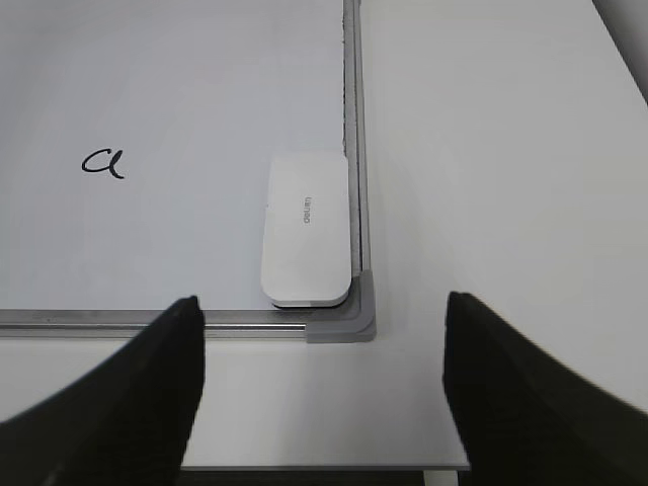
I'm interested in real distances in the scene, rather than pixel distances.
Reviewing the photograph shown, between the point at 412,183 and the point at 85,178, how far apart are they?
26.2 centimetres

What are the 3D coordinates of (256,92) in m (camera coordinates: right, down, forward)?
(-0.065, -0.123, 0.462)

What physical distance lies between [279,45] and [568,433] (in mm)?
495

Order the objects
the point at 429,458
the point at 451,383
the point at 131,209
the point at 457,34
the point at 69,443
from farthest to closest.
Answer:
the point at 457,34
the point at 131,209
the point at 429,458
the point at 451,383
the point at 69,443

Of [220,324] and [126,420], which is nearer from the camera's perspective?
[126,420]

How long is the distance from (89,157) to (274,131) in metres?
0.156

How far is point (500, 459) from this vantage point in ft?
0.296

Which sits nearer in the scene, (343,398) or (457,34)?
(343,398)

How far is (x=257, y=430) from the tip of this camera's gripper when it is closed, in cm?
18.4

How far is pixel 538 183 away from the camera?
1.247ft

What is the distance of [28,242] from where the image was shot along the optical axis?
0.366 m

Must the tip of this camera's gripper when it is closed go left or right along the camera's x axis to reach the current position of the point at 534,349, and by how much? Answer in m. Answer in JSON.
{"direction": "right", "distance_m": 0.040}

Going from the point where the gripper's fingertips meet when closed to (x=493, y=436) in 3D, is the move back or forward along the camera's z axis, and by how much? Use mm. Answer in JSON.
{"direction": "back", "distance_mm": 28}

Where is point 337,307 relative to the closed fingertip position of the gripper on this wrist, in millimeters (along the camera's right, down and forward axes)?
(8, 27, 191)

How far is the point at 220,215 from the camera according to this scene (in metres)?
0.375

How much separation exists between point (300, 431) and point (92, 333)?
0.483ft

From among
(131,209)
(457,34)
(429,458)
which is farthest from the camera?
(457,34)

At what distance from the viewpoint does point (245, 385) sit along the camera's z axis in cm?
29.4

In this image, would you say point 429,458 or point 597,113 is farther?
point 597,113

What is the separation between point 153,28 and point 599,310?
1.627 ft

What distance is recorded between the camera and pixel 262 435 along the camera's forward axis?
0.276 meters

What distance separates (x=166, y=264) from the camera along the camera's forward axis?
0.349 m

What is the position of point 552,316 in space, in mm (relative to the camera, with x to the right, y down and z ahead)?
(141, 57, 311)

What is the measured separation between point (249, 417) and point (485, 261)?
0.182m

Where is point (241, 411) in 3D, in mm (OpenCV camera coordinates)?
(-48, 107, 285)

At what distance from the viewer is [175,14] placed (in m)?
0.552

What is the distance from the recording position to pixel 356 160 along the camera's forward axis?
1.319 feet
